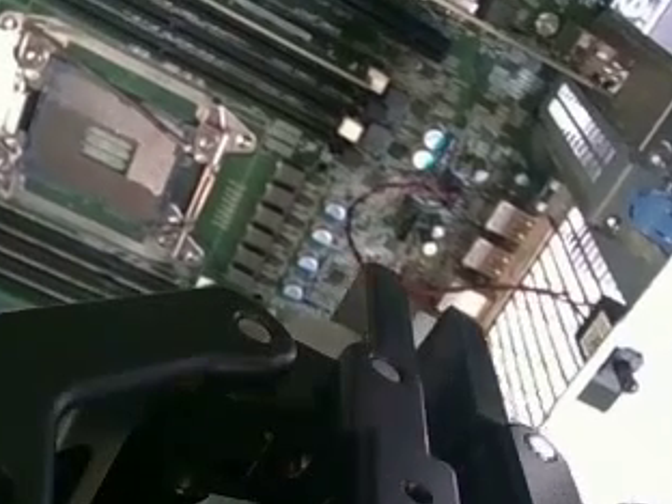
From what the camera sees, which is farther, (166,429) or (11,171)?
(11,171)

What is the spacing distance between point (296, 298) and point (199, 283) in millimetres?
43

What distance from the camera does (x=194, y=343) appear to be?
99mm

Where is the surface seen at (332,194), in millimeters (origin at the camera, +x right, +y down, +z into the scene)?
(-1, -22, 352)

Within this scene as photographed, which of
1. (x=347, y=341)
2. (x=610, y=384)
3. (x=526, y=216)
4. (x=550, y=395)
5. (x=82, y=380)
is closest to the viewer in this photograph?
(x=82, y=380)

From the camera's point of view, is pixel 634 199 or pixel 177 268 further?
pixel 177 268

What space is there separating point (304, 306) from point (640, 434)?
19.0 cm

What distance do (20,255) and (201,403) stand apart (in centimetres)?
29.8

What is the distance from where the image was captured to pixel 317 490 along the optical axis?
0.10 metres

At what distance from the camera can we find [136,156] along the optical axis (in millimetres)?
348

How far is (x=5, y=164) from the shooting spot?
1.154 feet

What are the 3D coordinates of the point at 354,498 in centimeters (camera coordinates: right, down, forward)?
(0.2, 2.5, 8.5)

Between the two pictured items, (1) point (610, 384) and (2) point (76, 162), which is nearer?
(1) point (610, 384)

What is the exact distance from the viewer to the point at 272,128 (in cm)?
34.3

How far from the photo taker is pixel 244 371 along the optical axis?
0.10 meters

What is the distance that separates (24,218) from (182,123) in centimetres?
8.1

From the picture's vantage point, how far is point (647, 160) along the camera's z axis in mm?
230

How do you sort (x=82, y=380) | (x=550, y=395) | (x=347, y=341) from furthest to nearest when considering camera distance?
1. (x=550, y=395)
2. (x=347, y=341)
3. (x=82, y=380)

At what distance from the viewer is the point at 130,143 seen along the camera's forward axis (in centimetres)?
34.8

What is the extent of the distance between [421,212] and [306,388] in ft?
0.81

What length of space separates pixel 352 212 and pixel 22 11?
143 millimetres

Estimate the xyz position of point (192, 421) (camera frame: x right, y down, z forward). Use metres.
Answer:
(-0.017, 0.020, 0.100)

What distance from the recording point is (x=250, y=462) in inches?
4.17
